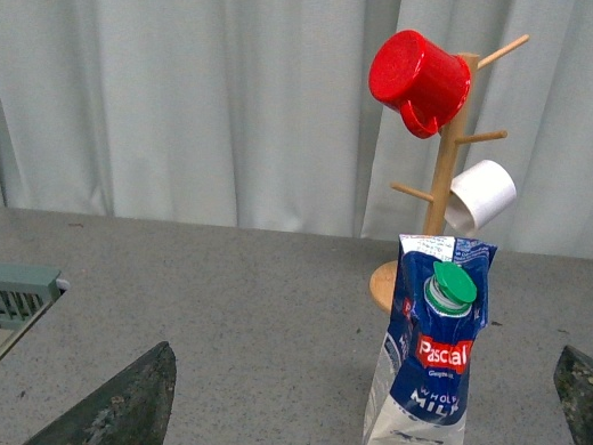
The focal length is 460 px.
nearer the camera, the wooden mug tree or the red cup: The red cup
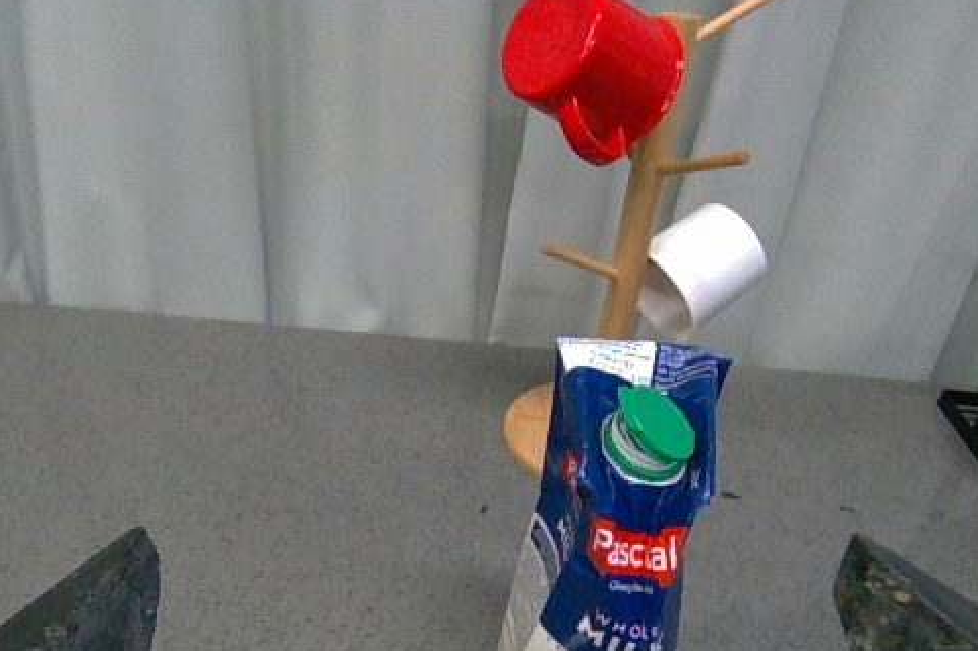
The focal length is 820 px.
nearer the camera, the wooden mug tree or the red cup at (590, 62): The red cup
